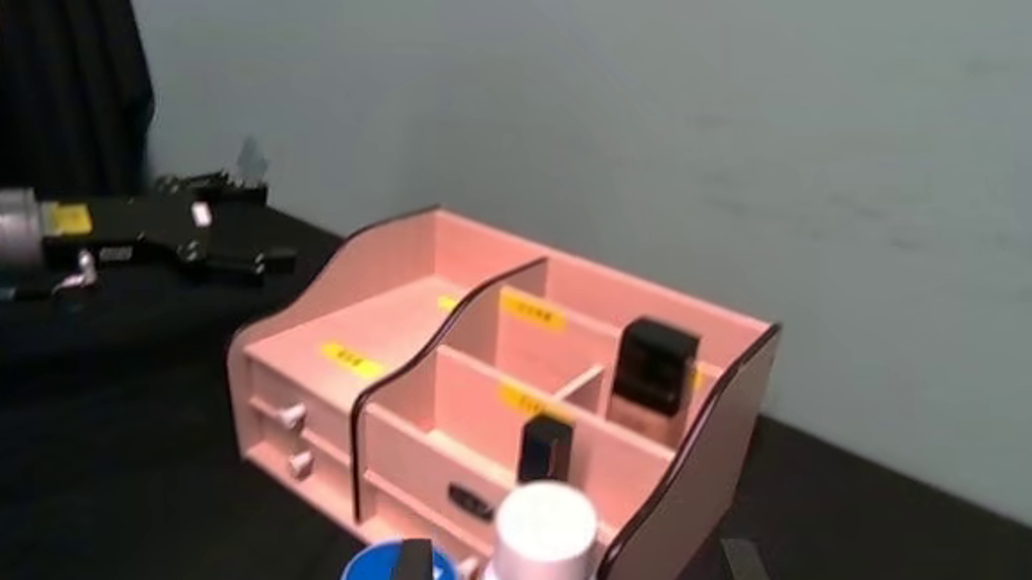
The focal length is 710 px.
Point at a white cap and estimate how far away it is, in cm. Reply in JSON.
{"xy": [544, 521], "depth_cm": 24.3}
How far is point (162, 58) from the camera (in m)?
0.950
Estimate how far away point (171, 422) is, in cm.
49.7
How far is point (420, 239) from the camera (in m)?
0.538
